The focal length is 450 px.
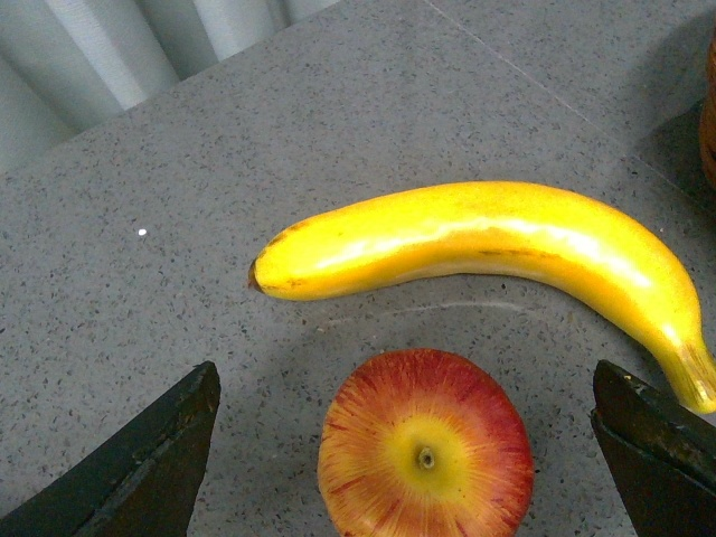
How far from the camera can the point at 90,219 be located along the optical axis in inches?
9.92

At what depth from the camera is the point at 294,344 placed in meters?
0.205

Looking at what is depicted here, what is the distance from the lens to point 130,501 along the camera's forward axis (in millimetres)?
69

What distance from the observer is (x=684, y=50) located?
0.266 metres

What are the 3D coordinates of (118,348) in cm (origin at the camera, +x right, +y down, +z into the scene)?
(-11.4, 3.5, 21.2)

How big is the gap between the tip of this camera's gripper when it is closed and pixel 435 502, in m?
0.042

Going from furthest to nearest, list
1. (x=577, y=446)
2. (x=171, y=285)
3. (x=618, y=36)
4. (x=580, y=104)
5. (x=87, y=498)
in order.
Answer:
(x=618, y=36), (x=580, y=104), (x=171, y=285), (x=577, y=446), (x=87, y=498)

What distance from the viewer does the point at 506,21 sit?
0.966ft

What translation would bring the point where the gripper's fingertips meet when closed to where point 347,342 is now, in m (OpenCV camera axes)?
(-0.013, 0.009, 0.101)

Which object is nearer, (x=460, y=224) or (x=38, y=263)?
(x=460, y=224)

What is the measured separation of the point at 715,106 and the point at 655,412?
197 millimetres

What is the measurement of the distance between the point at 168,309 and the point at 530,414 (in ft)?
0.567

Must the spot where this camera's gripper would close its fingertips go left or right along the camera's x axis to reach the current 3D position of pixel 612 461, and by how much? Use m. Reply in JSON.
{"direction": "right", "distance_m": 0.043}

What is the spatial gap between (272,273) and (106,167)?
15.7 cm

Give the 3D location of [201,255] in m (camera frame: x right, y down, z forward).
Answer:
(-0.081, -0.010, 0.232)

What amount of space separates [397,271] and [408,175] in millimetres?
74

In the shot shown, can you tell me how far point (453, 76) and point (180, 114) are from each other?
17.5 cm

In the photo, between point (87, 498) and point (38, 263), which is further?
point (38, 263)

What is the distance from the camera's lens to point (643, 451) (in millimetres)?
81

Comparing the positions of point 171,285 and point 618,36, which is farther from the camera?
point 618,36

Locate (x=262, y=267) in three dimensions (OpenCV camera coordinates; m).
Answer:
(-0.041, -0.003, 0.192)

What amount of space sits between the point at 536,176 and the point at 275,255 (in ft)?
0.467

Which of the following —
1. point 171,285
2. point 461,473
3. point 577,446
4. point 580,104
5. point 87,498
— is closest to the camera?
point 87,498

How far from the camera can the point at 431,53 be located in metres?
0.287

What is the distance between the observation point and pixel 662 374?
0.183 meters

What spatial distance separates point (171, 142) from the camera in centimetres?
27.5

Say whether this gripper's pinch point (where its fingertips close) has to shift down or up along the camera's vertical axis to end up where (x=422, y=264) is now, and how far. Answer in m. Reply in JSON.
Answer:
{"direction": "up", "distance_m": 0.026}
